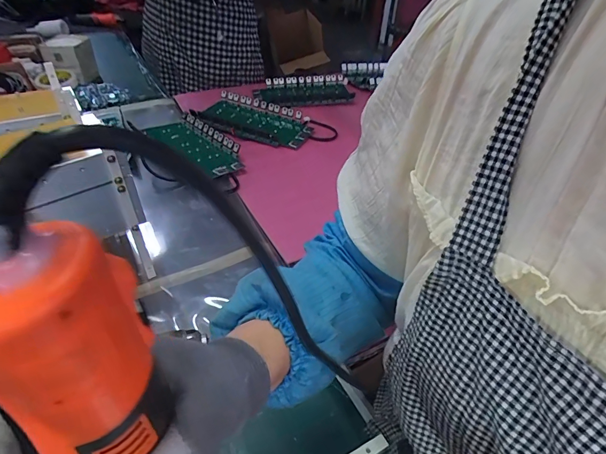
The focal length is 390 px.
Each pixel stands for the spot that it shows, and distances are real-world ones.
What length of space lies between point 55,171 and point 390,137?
0.372 m

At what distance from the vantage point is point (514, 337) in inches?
7.31

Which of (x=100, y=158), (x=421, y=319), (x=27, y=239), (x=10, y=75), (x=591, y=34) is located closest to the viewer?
(x=27, y=239)

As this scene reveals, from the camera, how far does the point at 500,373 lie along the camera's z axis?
0.623 feet

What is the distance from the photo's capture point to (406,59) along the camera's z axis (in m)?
0.247

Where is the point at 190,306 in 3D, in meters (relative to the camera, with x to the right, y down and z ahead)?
(-0.166, 0.118, 0.568)

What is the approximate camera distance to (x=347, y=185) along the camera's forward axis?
346 mm

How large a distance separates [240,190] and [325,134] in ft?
1.050

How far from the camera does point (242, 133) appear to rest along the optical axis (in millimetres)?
957

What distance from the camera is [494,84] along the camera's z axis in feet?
0.660

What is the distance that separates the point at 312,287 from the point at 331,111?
0.877 meters

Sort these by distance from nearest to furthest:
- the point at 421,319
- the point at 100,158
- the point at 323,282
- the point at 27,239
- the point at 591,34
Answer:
the point at 27,239 < the point at 591,34 < the point at 421,319 < the point at 323,282 < the point at 100,158

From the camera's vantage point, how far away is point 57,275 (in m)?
0.101

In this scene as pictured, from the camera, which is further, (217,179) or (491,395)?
(217,179)

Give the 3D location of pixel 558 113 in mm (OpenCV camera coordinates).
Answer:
(117, -52, 177)

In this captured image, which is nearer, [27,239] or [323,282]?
[27,239]

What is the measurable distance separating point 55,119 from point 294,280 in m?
0.444

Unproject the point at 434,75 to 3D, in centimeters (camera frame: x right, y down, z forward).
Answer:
(7.7, -8.9, 22.6)

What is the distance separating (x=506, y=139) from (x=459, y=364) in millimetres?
120

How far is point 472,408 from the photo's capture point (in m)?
0.204

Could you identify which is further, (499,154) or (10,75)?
(10,75)

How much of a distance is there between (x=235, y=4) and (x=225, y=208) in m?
0.798

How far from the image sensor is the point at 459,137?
0.715ft
